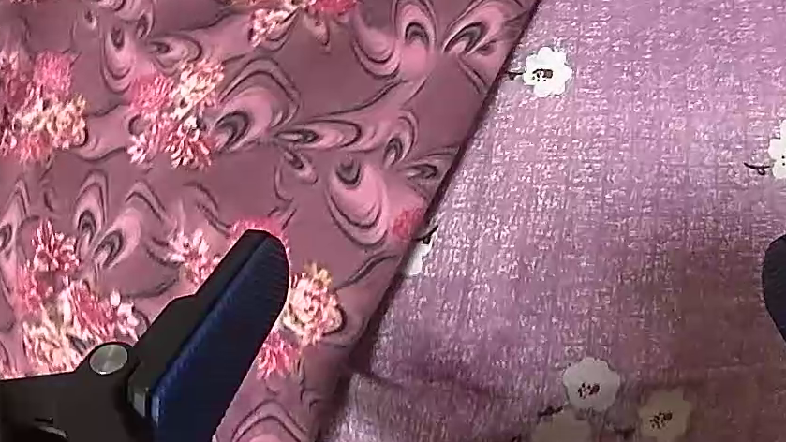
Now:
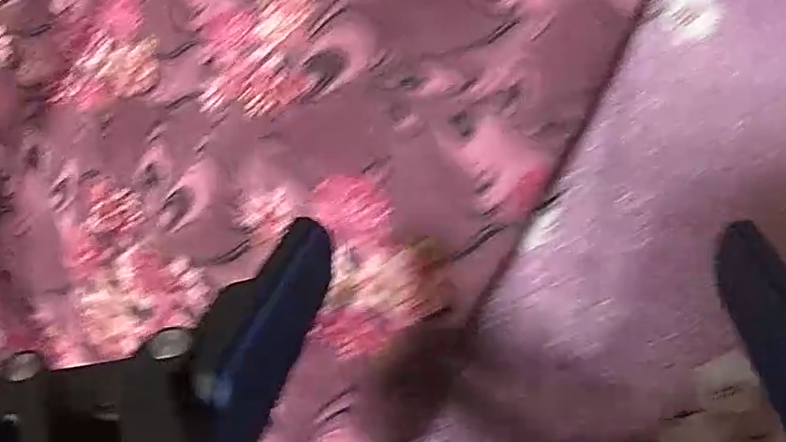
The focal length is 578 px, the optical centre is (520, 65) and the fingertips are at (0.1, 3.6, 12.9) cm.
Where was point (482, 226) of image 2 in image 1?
[369, 256]
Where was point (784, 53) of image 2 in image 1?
[633, 101]
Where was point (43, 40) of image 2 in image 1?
out of view
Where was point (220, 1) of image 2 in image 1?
[143, 65]
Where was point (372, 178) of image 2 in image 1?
[277, 219]
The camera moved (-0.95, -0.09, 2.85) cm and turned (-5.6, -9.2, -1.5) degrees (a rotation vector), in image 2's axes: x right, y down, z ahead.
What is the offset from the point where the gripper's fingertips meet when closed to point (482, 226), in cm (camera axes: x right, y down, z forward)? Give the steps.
Match in image 1: (369, 256)
Lens distortion: too large to triangulate
Depth by eye ≈ 14.4 cm
Right of the camera = (x - centre x) × depth / focal length = (482 - 520) × 14.4 / 578 = -0.9 cm
Down from the camera = (y - centre y) × depth / focal length = (226 - 65) × 14.4 / 578 = 4.0 cm
Offset = (right, down, depth) - fingertips = (-0.9, 4.0, 14.4) - (0.1, 3.6, 12.9) = (-1.0, 0.4, 1.5) cm
Between the fingers? maybe
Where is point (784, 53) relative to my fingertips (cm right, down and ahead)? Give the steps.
Match in image 1: (633, 101)
Lens distortion: too large to triangulate
Depth by eye ≈ 15.9 cm
Right of the camera ≈ 7.8 cm
Down from the camera ≈ -0.3 cm
Offset = (right, down, depth) - fingertips = (7.8, -0.3, 15.9) - (0.1, 3.6, 12.9) = (7.7, -3.9, 3.0) cm
Between the fingers? no
